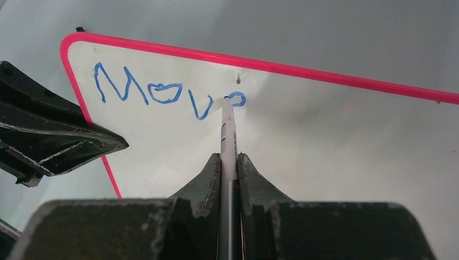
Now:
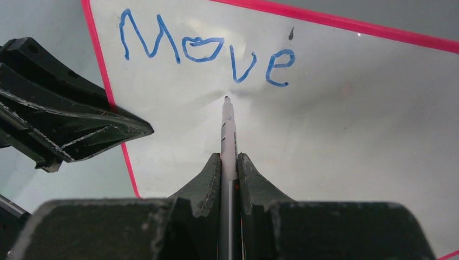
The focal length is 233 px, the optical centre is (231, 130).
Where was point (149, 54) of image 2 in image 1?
[122, 98]
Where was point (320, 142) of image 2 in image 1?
[285, 169]
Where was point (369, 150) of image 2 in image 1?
[331, 175]
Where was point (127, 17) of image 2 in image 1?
[99, 68]
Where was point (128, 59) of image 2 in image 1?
[104, 102]
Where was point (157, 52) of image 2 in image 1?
[128, 96]
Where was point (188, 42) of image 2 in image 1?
[152, 88]
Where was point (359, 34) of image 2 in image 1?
[296, 78]
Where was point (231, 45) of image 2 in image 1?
[189, 89]
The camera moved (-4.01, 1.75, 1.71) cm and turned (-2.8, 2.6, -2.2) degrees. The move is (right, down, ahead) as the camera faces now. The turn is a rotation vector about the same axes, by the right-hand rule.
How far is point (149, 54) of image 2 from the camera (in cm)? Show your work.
Same point in image 1: (122, 98)
Lens distortion: small
With the camera's turn undone = (122, 98) rotated by (2.8, -2.6, 2.2) degrees = (109, 81)
Parallax in x = 109 − 149 = -40 px
Pixels from centre = 109 − 231 = -122 px
Depth = (focal length × move right − pixels from centre × move ahead) / parallax = (233 × (-4.01) − (-122) × 1.71) / (-40) = (-934.33 − (-208.62)) / (-40) = -725.71 / (-40) = 18.1 cm
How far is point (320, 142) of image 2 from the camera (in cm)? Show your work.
Same point in image 1: (285, 169)
Lens distortion: small
With the camera's turn undone = (285, 169) rotated by (2.8, -2.6, 2.2) degrees = (272, 159)
Parallax in x = 272 − 320 = -48 px
Pixels from centre = 272 − 231 = 41 px
Depth = (focal length × move right − pixels from centre × move ahead) / parallax = (233 × (-4.01) − 41 × 1.71) / (-48) = (-934.33 − 70.11) / (-48) = -1004.44 / (-48) = 20.9 cm
